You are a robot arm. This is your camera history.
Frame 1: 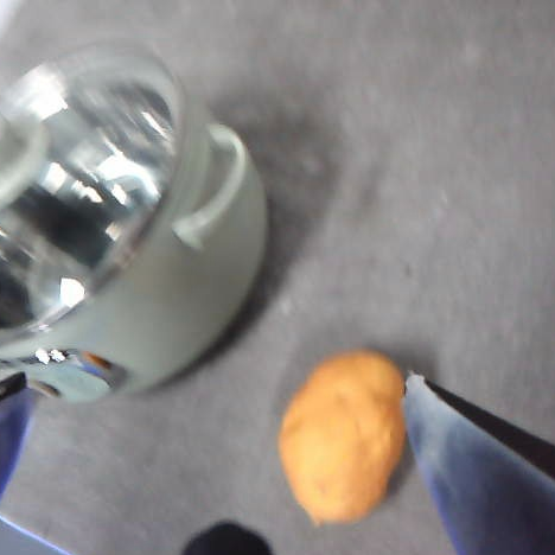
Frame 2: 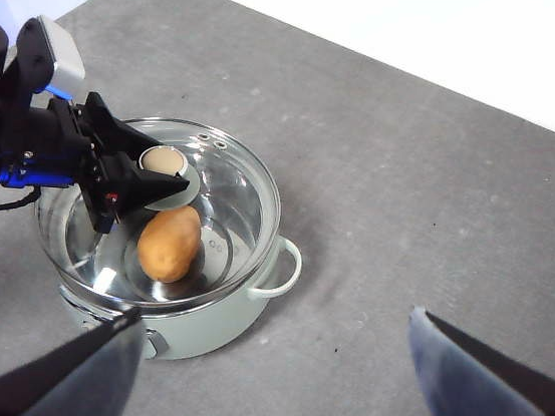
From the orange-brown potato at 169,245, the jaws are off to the right as seen in the photo.
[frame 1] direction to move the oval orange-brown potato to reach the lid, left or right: left
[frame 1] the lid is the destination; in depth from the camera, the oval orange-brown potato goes farther
